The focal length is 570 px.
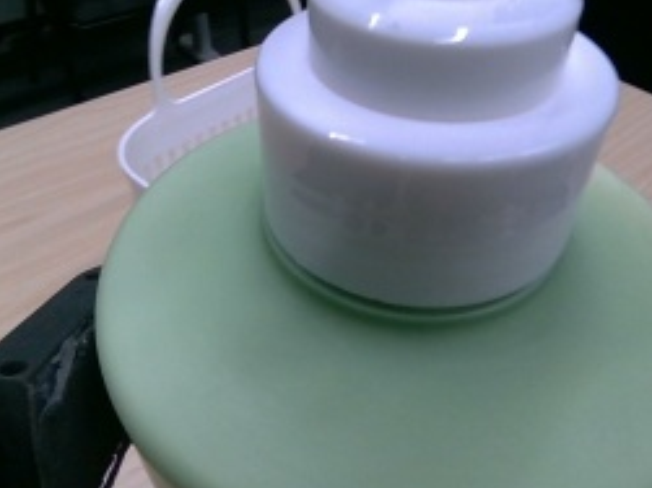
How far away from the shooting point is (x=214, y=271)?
0.068 meters

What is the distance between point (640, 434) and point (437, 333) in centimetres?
2.2

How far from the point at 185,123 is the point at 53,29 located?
1.029m

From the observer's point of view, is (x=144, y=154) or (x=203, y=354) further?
(x=144, y=154)

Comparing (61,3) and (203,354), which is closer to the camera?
(203,354)

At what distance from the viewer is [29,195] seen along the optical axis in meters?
0.370

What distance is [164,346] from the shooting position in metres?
0.062

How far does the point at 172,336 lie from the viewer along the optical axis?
0.063 meters

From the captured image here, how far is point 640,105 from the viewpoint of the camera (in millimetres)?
465

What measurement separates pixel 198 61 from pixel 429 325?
75.26 inches

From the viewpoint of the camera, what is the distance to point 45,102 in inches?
64.71

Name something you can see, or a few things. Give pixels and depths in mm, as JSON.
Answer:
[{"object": "bottle", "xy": [411, 377], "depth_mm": 57}]

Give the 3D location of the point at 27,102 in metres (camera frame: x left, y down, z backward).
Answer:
(0.858, -0.406, -1.642)

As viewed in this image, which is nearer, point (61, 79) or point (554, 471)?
point (554, 471)

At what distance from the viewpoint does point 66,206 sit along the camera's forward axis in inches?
14.31

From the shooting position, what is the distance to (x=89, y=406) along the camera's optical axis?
0.072 metres

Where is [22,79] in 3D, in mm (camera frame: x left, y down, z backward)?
(923, -501, -1738)

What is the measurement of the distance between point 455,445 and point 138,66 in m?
1.929
